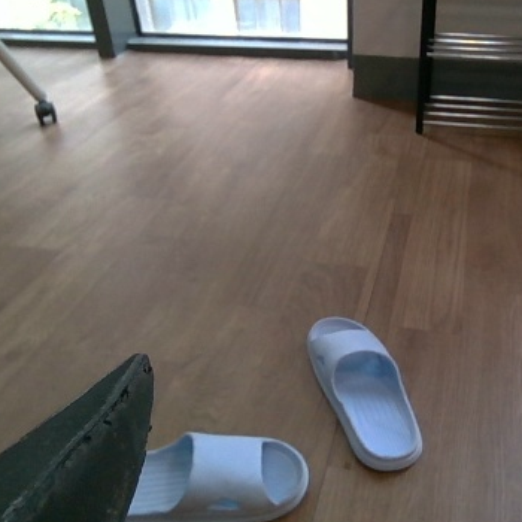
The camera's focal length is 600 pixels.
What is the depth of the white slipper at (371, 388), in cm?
72.8
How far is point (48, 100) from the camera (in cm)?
156.9
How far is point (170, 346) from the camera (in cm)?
82.1
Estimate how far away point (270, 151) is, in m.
1.359
